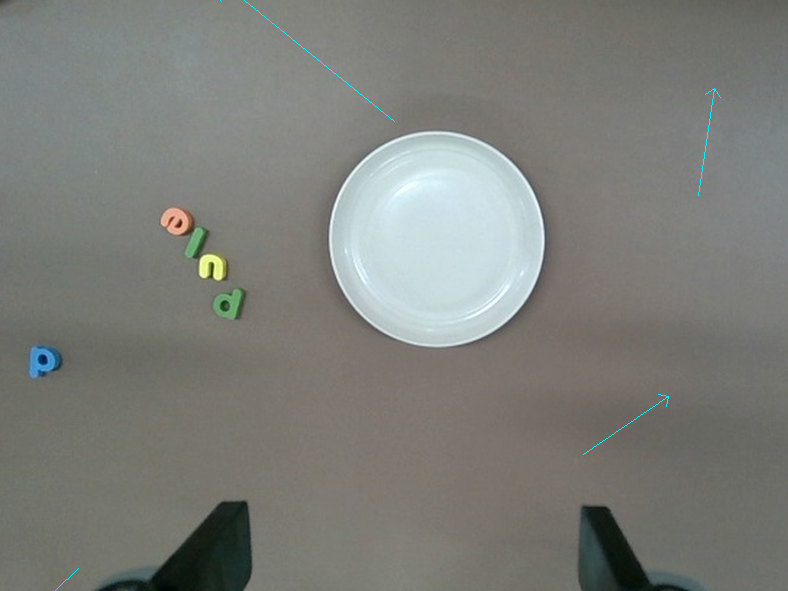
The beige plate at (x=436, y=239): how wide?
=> ~19.9 centimetres
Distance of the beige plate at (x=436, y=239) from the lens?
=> ~53.6 centimetres
